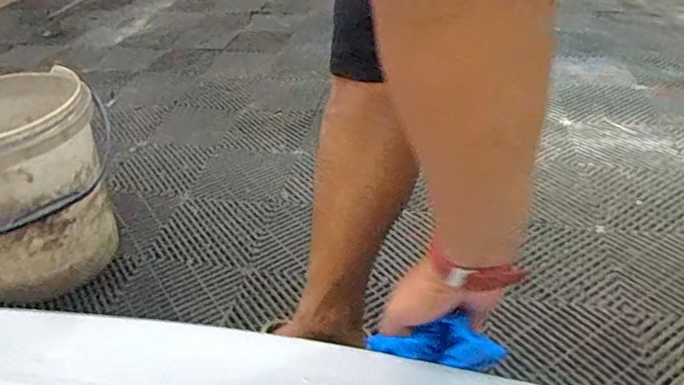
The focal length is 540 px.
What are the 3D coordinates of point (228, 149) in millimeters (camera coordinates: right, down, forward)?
(-277, -104, 1302)

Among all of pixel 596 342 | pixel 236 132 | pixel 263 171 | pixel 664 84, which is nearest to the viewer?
pixel 596 342

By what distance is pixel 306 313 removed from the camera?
0.682 m

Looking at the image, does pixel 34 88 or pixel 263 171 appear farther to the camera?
pixel 263 171

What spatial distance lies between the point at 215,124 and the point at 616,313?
97.2cm

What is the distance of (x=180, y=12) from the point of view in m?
2.208

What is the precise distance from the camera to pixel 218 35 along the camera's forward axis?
1.997 meters

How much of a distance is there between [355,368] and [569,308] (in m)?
0.515

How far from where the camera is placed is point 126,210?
1082 millimetres

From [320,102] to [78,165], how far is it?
2.575ft

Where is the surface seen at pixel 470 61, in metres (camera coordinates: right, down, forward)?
(0.071, -0.074, 0.316)

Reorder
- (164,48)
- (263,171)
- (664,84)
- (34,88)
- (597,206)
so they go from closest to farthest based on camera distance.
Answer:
(34,88) → (597,206) → (263,171) → (664,84) → (164,48)

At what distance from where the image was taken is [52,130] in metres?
0.752

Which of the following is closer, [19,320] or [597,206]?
[19,320]

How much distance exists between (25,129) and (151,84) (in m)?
0.955

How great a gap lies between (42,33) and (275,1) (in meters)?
0.964

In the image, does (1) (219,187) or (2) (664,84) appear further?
(2) (664,84)

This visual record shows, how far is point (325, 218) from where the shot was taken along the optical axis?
644 millimetres

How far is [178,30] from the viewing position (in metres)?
1.994

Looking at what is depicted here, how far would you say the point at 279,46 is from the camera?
1.821 m

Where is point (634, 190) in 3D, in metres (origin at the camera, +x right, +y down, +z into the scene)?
(0.564, -0.004, 1.113)

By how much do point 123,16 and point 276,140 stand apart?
4.527ft

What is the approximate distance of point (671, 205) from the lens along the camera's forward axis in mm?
1075
